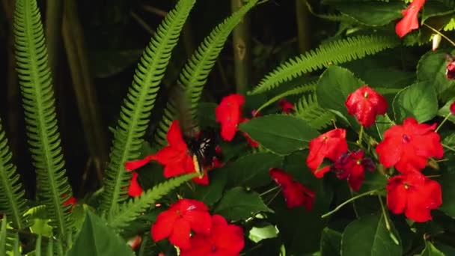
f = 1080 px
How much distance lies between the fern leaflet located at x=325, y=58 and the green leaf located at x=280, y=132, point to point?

123 mm

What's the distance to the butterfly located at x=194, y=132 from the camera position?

818 mm

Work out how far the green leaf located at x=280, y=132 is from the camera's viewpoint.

812 mm

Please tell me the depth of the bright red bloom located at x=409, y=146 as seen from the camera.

750 mm

